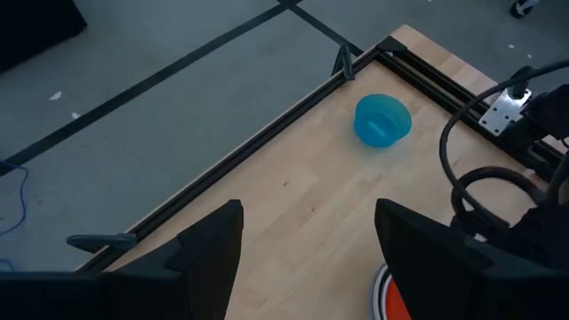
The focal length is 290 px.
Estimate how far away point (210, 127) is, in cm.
144.8
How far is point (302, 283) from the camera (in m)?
0.469
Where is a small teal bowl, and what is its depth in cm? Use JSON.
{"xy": [382, 120], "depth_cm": 63.4}
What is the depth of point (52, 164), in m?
1.270
